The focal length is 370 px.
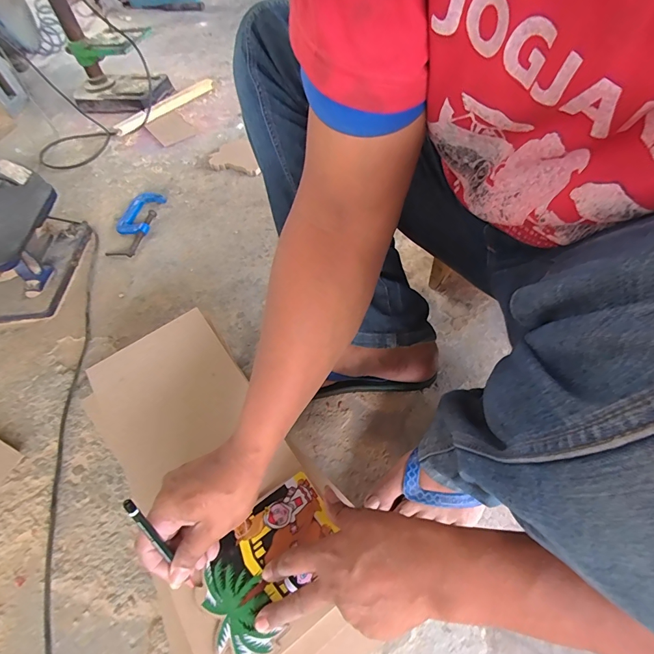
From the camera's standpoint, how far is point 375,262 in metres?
0.34

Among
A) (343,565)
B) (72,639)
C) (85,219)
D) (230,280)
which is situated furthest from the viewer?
(85,219)

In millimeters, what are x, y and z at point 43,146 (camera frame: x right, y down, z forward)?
(-806, -514, 1063)

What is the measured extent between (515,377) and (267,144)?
40.3cm

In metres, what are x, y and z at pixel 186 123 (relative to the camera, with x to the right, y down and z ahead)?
(-0.406, -0.591, 1.082)

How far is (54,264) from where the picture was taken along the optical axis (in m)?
0.76

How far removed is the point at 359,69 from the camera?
0.22m

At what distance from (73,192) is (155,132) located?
286 mm

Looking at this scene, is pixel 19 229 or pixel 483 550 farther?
pixel 19 229

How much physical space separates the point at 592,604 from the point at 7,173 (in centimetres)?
106.6

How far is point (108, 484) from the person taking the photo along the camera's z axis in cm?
51.9

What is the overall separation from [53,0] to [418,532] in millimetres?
1377

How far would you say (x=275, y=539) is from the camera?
0.39 meters

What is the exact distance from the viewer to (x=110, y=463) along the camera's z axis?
539 millimetres

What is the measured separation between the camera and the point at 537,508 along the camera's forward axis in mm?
150

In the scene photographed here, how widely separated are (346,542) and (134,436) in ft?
0.96

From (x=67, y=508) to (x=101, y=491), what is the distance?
4.5cm

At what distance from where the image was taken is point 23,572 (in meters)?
0.47

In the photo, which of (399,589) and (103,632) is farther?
(103,632)

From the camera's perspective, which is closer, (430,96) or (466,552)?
(430,96)

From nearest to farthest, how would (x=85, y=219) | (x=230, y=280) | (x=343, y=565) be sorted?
(x=343, y=565) < (x=230, y=280) < (x=85, y=219)

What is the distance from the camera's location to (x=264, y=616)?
13.81 inches

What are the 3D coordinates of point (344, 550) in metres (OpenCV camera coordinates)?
(0.015, 0.193, 0.323)
